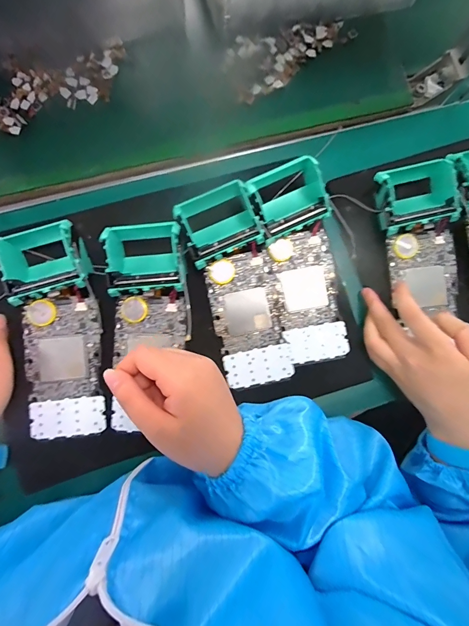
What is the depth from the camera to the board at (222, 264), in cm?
31.8
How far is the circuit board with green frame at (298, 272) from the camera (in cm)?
32.5
